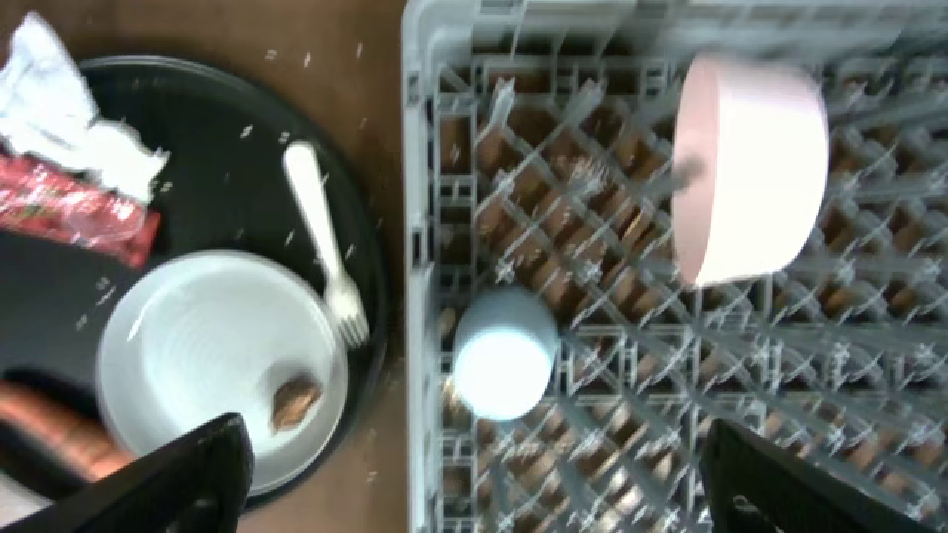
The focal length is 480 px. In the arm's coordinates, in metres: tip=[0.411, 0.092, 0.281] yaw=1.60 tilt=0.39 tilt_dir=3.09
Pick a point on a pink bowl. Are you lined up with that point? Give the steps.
Pink bowl: pixel (751, 133)
Where the gripper would land: (460, 296)
Gap right in the picture ≈ 0.124 m
Gap up in the picture ≈ 0.087 m
Picture right, in the arm's axes = (cos(yaw), sin(yaw)) = (cos(1.60), sin(1.60)) = (-0.029, 1.000)
Picture up, in the arm's axes = (-sin(yaw), cos(yaw)) = (-1.000, -0.029)
Move = gap right · picture right + gap up · picture up = 0.124 · (-0.029, 1.000) + 0.087 · (-1.000, -0.029) = (-0.091, 0.121) m
New position = tip + move = (0.411, 0.092) + (-0.091, 0.121) = (0.320, 0.213) m
Length of the move = √((-0.091)² + 0.121²) = 0.151 m
Lined up (within 0.02 m)? 0.151 ≥ 0.02, so no
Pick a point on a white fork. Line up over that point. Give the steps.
White fork: pixel (301, 165)
Where the gripper would land: (460, 296)
Gap right in the picture ≈ -0.120 m
Gap up in the picture ≈ 0.099 m
Picture right, in the arm's axes = (cos(yaw), sin(yaw)) = (cos(1.60), sin(1.60)) = (-0.029, 1.000)
Picture up, in the arm's axes = (-sin(yaw), cos(yaw)) = (-1.000, -0.029)
Move = gap right · picture right + gap up · picture up = -0.120 · (-0.029, 1.000) + 0.099 · (-1.000, -0.029) = (-0.096, -0.123) m
New position = tip + move = (0.411, 0.092) + (-0.096, -0.123) = (0.315, -0.031) m
Length of the move = √((-0.096)² + (-0.123)²) = 0.156 m
Already lined up (within 0.02 m)? 0.156 ≥ 0.02, so no
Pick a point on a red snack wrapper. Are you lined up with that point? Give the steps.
Red snack wrapper: pixel (57, 209)
Where the gripper would land: (460, 296)
Gap right in the picture ≈ -0.304 m
Gap up in the picture ≈ 0.064 m
Picture right, in the arm's axes = (cos(yaw), sin(yaw)) = (cos(1.60), sin(1.60)) = (-0.029, 1.000)
Picture up, in the arm's axes = (-sin(yaw), cos(yaw)) = (-1.000, -0.029)
Move = gap right · picture right + gap up · picture up = -0.304 · (-0.029, 1.000) + 0.064 · (-1.000, -0.029) = (-0.055, -0.306) m
New position = tip + move = (0.411, 0.092) + (-0.055, -0.306) = (0.356, -0.214) m
Length of the move = √((-0.055)² + (-0.306)²) = 0.311 m
Lined up (within 0.02 m)? 0.311 ≥ 0.02, so no
